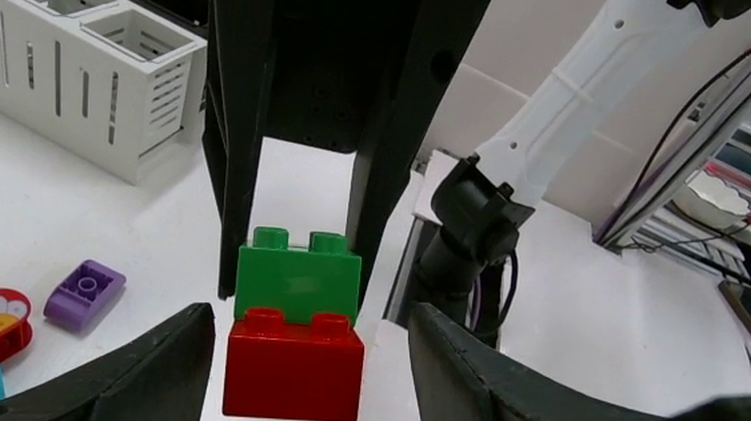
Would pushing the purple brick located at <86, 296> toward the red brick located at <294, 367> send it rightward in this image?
yes
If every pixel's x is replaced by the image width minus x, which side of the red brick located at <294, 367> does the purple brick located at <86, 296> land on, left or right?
right
